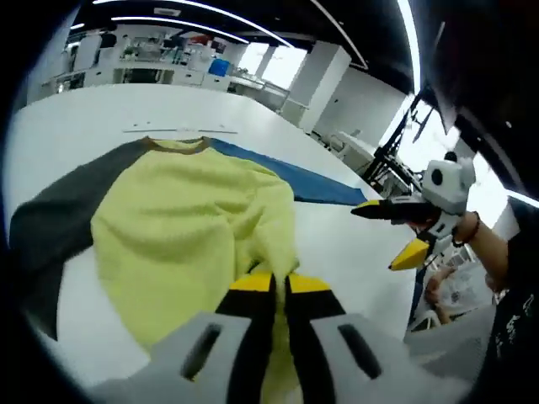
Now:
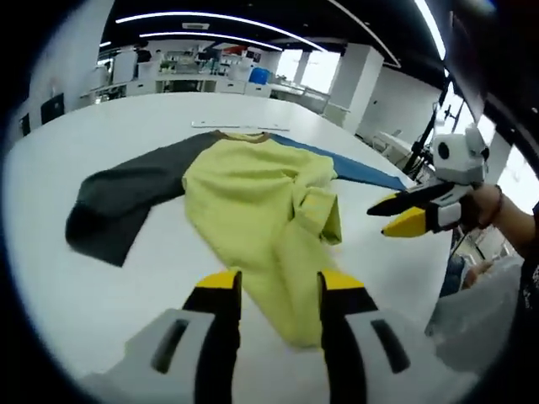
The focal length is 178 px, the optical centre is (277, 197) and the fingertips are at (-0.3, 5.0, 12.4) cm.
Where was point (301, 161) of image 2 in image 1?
[242, 179]
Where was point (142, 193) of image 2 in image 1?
[56, 240]
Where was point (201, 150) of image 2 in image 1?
[122, 169]
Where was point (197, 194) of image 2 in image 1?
[106, 245]
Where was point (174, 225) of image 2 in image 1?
[88, 292]
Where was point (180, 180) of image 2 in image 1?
[89, 222]
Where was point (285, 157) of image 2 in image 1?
[222, 175]
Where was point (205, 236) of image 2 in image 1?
[119, 312]
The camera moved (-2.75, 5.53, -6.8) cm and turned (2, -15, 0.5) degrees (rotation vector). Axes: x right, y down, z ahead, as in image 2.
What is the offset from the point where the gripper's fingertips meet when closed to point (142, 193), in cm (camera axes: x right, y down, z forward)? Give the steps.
Match in image 1: (56, 240)
Lens distortion: too large to triangulate
Estimated depth ≈ 18.2 cm
Right of the camera ≈ -17.5 cm
Down from the camera ≈ -0.6 cm
From the fingertips = (right, down, depth) - fingertips = (-17.5, -0.6, 18.2) - (-0.3, 5.0, 12.4) = (-17.2, -5.6, 5.8) cm
Is that point where the fingertips would close? no
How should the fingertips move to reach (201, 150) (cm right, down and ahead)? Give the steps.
Match in image 1: (122, 169)
Lens distortion: large, but it has little effect on this depth
Without the rotation = (122, 169) rotated by (-2, 15, -0.5) degrees = (190, 180)
Disparity in y = 180 - 150 = 30 px
Pixels from centre = 180 - 197 = -17 px
Depth = (focal length × move down - pixels from centre × move ahead) / disparity = (178 × 5.53 - (-17) × (-6.8)) / 30 = (984.34 - 115.6) / 30 = 868.74 / 30 = 29.0 cm
Right of the camera ≈ -13.5 cm
Down from the camera ≈ -8.4 cm
From the fingertips = (right, down, depth) - fingertips = (-13.5, -8.4, 29.0) - (-0.3, 5.0, 12.4) = (-13.2, -13.4, 16.6) cm
Is that point where the fingertips would close? no
